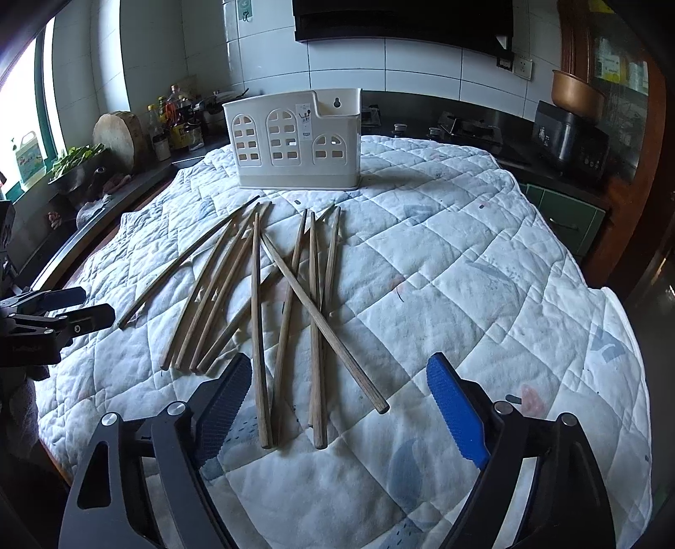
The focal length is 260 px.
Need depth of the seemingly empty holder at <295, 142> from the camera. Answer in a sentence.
Relative to the camera, the seemingly empty holder at <295, 142> sits at a depth of 0.298 m.
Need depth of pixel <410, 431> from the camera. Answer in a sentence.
Relative to the camera, pixel <410, 431> sits at a depth of 0.129 m.
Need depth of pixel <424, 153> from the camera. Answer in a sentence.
Relative to the camera, pixel <424, 153> sits at a depth of 0.456 m.
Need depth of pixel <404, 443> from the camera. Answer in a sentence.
Relative to the camera, pixel <404, 443> sits at a depth of 0.124 m.
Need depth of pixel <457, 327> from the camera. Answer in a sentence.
Relative to the camera, pixel <457, 327> sits at a depth of 0.179 m.
